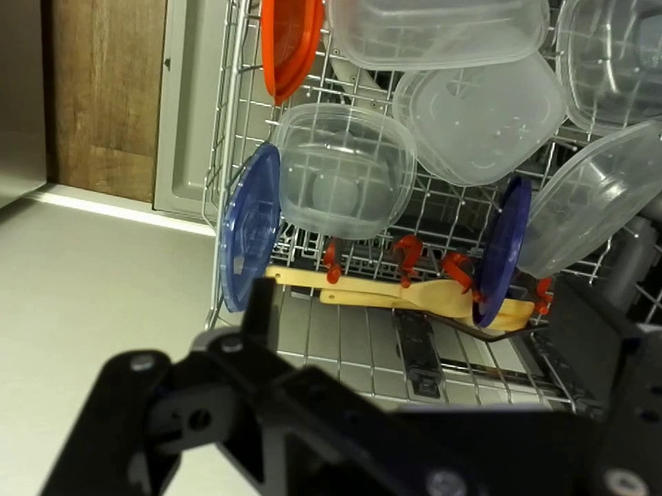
please estimate depth for the dark purple-blue lid near (502,251)
Report lengths in millimetres. Reply in plain English. In camera coordinates, the dark purple-blue lid near (502,251) has a depth of 555 millimetres.
How far is the orange-red lid near (292,45) from me, looking through this camera in millimetres? Reply in plain English. The camera is separated from the orange-red lid near (292,45) by 542 millimetres.
I need to know which is nearer the camera, the spot at (241,403) or the spot at (107,123). Reply in plain English. Measured from the camera, the closer of the spot at (241,403) and the spot at (107,123) is the spot at (241,403).
What's the depth of the spot at (436,428) in this frame in millimetres? Reply in plain English. The spot at (436,428) lies at roughly 92 millimetres from the camera.
distance camera the spot at (435,281)
Report lengths in millimetres. Reply in plain English. In camera coordinates, the spot at (435,281) has a depth of 693 millimetres.
Which of these two is further from the camera: the spot at (165,325), the spot at (216,388)? Reply in plain English. Measured from the camera, the farther of the spot at (165,325) and the spot at (216,388) is the spot at (165,325).
Find the depth of the spot at (571,76). Report lengths in millimetres. Reply in plain English. The range from the camera to the spot at (571,76) is 540 millimetres.
